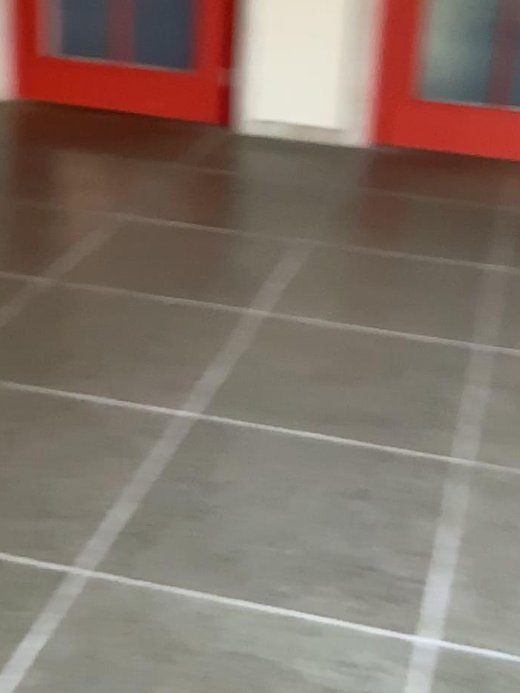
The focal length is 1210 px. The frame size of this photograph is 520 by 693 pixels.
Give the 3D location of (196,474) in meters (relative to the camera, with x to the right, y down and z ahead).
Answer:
(-0.14, 0.29, 2.79)

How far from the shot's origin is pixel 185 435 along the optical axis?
2949 mm

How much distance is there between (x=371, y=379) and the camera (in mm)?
3273

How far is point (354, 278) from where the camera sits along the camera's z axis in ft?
12.8

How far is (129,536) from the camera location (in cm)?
255

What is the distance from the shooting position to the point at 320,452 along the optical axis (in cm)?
291

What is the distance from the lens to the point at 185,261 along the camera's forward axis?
396cm

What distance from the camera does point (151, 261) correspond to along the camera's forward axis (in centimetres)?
395

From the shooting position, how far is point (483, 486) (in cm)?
281

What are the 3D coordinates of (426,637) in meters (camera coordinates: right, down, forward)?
(0.31, 0.54, 2.31)

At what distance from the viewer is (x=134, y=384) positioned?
317cm
